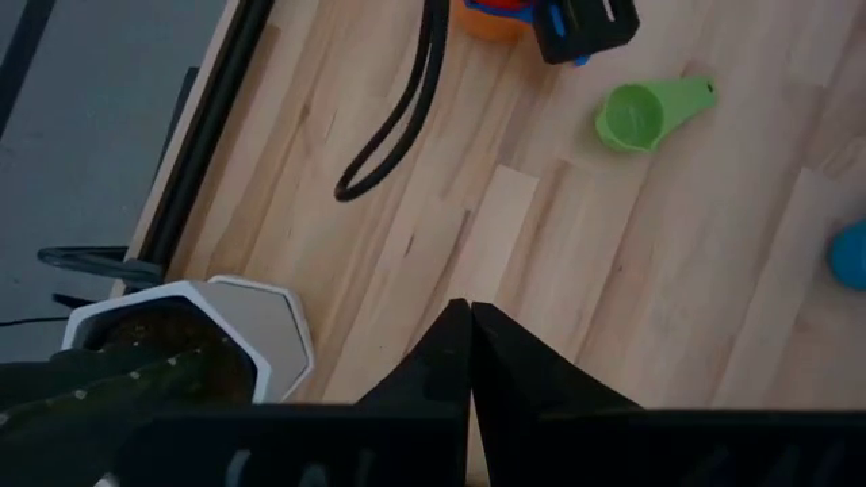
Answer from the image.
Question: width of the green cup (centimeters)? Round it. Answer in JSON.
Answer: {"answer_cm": 5}

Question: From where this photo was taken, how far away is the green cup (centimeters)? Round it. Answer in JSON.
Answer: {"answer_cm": 39}

